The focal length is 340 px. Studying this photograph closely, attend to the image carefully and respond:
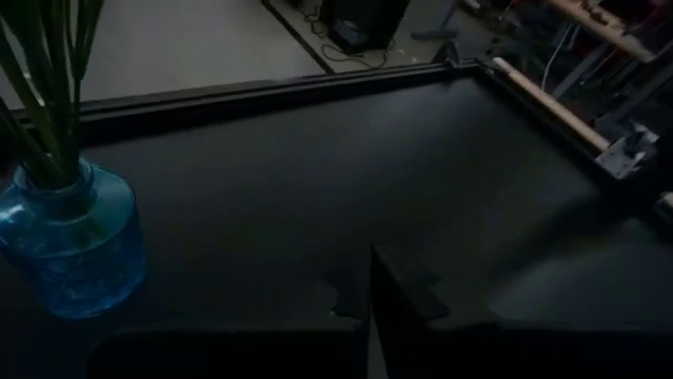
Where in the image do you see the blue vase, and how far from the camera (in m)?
(68, 247), 0.178 m

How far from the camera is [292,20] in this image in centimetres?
247.4

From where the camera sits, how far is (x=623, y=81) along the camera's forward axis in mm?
3156

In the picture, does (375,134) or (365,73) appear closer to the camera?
(375,134)

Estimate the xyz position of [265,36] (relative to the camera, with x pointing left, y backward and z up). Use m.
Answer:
(0.476, -2.208, 1.018)

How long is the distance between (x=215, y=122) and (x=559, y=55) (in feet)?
11.201

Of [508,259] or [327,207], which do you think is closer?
[327,207]

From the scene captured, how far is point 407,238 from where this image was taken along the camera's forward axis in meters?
0.358

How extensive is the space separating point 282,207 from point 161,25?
2078 mm

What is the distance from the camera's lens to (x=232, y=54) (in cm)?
196.3

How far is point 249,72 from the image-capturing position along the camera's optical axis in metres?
1.909

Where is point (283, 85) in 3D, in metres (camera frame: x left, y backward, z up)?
(0.070, -0.429, 0.135)

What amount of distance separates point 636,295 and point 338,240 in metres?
0.396

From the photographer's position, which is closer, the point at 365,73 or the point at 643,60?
the point at 365,73

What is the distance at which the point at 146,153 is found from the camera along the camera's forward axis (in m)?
0.318

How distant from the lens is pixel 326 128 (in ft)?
1.414

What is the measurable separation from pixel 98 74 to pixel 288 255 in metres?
1.717

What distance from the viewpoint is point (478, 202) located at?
43.6 cm
